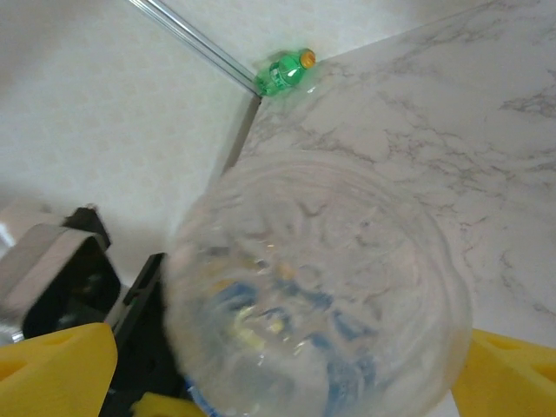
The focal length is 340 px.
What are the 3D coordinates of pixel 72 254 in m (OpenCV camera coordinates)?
(-0.075, 0.016, 0.124)

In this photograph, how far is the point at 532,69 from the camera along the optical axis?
15.09 inches

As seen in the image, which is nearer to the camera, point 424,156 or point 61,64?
point 424,156

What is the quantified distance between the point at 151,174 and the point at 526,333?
716mm

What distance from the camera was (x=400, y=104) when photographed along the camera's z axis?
20.06 inches

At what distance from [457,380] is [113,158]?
2.490 feet

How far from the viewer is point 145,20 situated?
2.378ft

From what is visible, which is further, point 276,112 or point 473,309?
point 276,112

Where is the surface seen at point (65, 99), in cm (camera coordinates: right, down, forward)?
(-40.9, -21.6, 65.2)

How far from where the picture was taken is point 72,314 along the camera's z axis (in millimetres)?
132

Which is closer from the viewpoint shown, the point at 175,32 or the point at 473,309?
the point at 473,309

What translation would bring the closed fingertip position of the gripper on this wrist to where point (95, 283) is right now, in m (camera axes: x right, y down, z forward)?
(-0.078, -0.006, 0.050)

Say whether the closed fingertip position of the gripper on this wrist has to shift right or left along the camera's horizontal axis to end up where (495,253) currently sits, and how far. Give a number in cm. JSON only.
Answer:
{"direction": "right", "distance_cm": 22.0}

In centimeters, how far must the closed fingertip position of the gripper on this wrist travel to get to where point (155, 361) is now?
9.6

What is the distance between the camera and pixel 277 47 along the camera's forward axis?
2.375 feet

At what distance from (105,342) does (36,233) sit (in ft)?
0.202

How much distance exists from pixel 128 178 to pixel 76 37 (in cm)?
28.4

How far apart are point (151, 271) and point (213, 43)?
0.746m

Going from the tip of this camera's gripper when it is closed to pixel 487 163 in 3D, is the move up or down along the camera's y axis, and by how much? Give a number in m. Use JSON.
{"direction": "up", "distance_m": 0.090}

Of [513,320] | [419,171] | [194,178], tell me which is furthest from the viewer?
[194,178]

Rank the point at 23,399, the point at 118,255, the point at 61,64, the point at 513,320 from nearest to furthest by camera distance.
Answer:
the point at 23,399
the point at 513,320
the point at 61,64
the point at 118,255

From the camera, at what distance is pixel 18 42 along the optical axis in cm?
60.0

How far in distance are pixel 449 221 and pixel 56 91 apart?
2.321 feet

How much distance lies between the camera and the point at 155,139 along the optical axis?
2.523ft

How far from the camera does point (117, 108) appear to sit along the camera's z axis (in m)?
0.712

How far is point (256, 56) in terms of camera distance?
0.790 metres

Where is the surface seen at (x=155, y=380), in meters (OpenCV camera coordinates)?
(-0.057, 0.079, 0.159)
